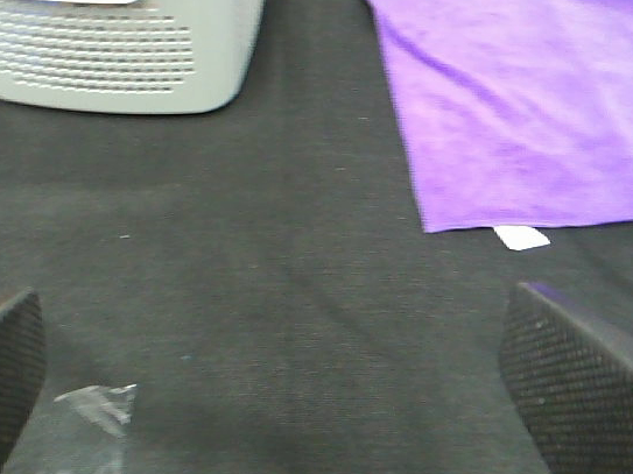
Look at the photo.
horizontal and vertical end effector correction for the basket located at column 113, row 26: left by 11 centimetres; up by 3 centimetres
remaining stroke from the gripper tips to the basket located at column 113, row 26: 33 centimetres
